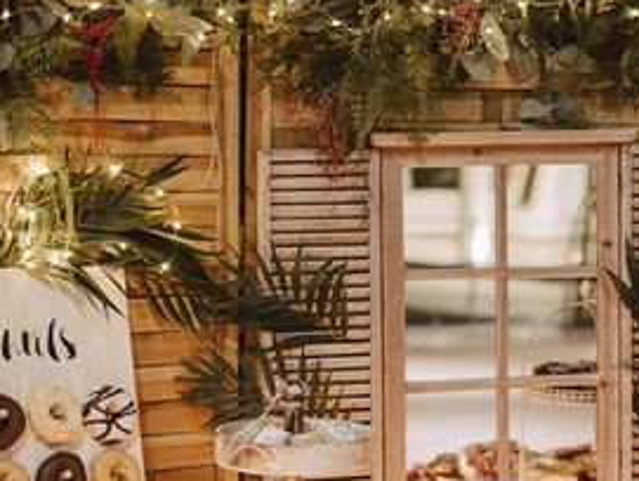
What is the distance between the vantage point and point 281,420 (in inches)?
151

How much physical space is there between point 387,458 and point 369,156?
2.66 ft

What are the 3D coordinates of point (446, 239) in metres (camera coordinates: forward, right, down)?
(11.92, 0.90, -0.01)

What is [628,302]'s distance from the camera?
446 centimetres

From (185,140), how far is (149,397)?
2.22 ft

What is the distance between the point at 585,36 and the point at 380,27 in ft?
1.88

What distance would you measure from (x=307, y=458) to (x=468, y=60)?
3.94 ft

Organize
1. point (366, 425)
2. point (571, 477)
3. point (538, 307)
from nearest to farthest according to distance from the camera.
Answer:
1. point (366, 425)
2. point (571, 477)
3. point (538, 307)

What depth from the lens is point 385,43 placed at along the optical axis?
4.26 metres

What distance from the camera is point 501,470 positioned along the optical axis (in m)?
4.60

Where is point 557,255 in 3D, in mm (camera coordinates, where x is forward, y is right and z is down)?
(11582, 1652, 104)

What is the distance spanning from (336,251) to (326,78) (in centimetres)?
45

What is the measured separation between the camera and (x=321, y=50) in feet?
14.1

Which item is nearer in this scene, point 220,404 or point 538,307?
point 220,404

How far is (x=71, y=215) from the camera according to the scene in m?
4.11

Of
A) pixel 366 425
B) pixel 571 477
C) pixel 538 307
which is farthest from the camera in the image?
pixel 538 307

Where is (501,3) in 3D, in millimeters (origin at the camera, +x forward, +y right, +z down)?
(4320, 467, -609)

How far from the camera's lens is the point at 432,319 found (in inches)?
458

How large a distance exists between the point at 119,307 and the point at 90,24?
0.70 metres

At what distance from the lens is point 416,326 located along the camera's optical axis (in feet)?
37.0

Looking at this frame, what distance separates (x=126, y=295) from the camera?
4248 mm

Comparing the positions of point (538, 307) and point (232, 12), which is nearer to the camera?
point (232, 12)

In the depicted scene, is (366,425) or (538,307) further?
(538,307)
